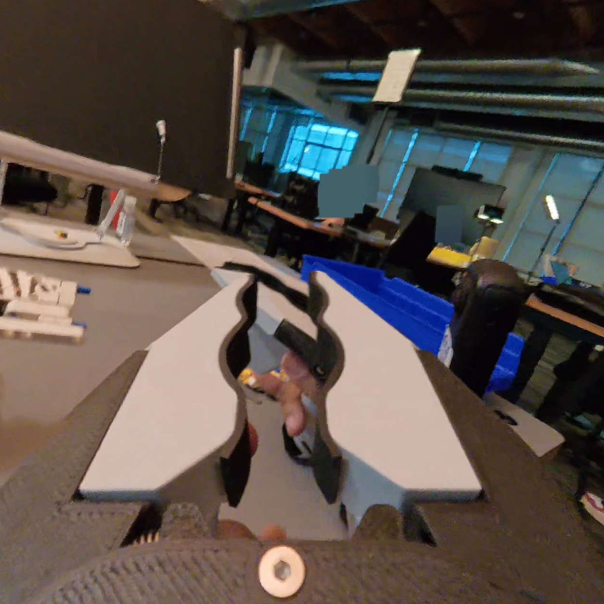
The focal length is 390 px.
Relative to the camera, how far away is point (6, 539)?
0.055m

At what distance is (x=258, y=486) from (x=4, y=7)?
0.590 metres

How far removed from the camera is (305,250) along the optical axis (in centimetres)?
312.4

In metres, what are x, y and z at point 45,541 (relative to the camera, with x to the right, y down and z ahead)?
(-0.038, 0.035, 0.055)

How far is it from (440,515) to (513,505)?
0.012 metres

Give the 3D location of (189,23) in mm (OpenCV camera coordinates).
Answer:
(-172, -421, 586)

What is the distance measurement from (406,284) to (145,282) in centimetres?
44.2

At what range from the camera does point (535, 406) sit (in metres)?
2.665

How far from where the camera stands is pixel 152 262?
2.176 feet

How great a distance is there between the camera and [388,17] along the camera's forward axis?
479.4 cm

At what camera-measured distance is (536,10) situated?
12.945ft

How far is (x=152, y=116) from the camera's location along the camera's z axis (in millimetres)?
550

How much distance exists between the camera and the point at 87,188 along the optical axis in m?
3.861

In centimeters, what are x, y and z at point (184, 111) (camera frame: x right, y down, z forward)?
(-17.9, -28.7, 58.2)

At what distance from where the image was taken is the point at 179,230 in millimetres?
4387
